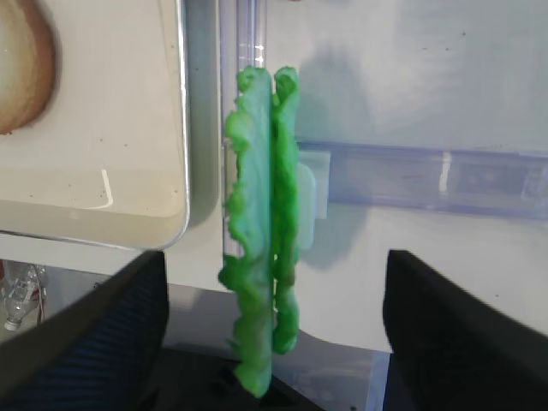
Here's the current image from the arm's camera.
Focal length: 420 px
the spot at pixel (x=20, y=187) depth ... 0.269 metres.
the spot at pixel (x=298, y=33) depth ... 0.210 metres.
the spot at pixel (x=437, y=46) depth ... 0.199 metres.
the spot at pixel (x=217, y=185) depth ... 0.244 metres.
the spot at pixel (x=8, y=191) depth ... 0.272 metres.
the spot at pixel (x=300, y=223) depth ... 0.177 metres.
